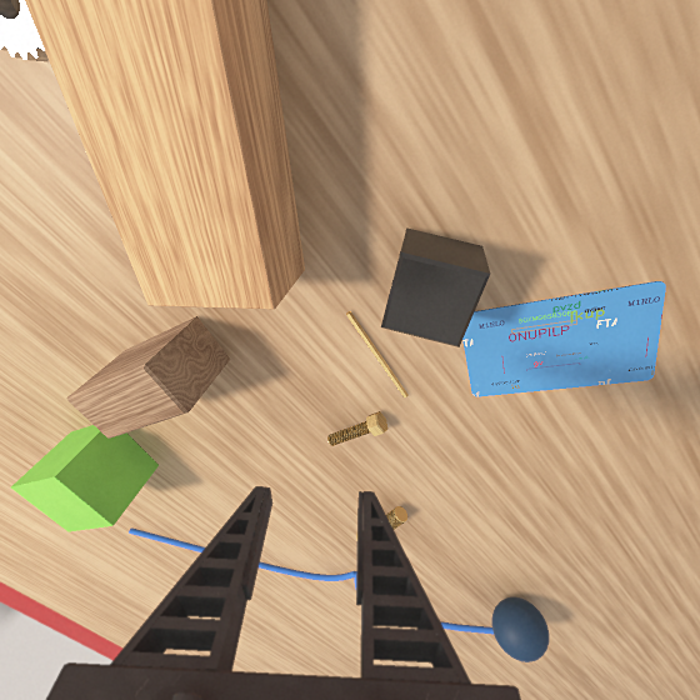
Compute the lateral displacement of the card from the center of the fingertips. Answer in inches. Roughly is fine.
4 inches right

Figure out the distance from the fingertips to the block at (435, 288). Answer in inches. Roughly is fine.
3 inches

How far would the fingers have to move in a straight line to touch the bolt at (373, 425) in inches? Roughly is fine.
5 inches

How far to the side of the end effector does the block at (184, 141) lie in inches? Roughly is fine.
2 inches left

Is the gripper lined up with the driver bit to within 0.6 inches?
No

